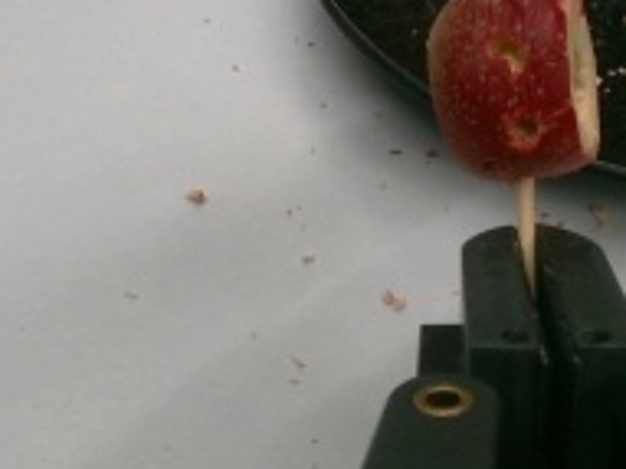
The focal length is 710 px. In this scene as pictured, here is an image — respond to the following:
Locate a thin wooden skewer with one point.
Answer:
(526, 204)

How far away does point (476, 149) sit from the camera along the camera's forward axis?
3.36 inches

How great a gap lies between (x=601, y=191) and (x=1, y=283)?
0.459ft

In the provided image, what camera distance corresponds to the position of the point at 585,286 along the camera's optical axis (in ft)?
0.269

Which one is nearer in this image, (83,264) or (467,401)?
(467,401)

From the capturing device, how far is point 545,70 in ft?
0.248

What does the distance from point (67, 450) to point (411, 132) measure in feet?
0.355

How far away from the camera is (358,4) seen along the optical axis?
0.623 ft

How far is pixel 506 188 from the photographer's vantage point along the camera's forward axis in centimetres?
17.6

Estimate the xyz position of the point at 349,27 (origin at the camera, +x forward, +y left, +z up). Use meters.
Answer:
(0.179, -0.010, 0.051)

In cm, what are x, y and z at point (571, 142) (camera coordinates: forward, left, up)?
(7.9, -3.0, 1.1)

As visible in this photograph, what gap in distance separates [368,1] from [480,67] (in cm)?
12.2

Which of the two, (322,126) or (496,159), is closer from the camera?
(496,159)

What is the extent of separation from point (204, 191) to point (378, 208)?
1.65 inches

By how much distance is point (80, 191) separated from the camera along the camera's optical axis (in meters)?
0.181

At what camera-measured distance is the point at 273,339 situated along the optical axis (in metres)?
0.153

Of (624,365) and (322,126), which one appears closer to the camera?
(624,365)

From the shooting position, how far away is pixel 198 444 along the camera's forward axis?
0.459 ft
